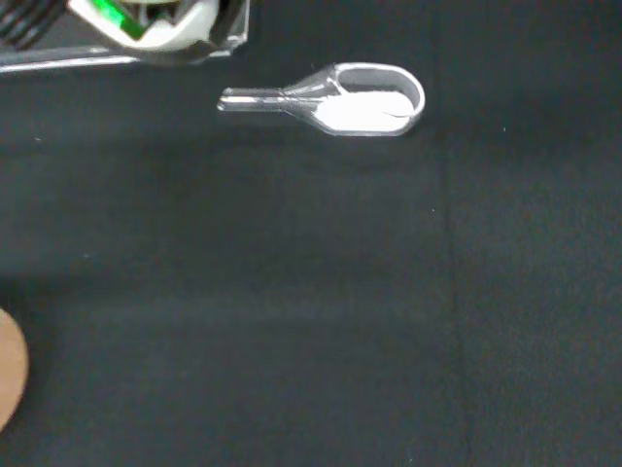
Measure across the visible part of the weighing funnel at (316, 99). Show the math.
Real size ≈ 11.3 cm
Edge pixels: (219, 99), (425, 99)
Size in the image = 425 - 219 = 206 px
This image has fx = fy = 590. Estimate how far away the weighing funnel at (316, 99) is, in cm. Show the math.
Distance = focal length × real size / size in the image = 590 × 11.3 / 206 = 32.4 cm
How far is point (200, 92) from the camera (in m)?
0.335
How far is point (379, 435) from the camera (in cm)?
23.9
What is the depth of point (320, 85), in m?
0.321
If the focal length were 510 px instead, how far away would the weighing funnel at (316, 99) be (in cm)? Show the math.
Distance = focal length × real size / size in the image = 510 × 11.3 / 206 = 28.0 cm
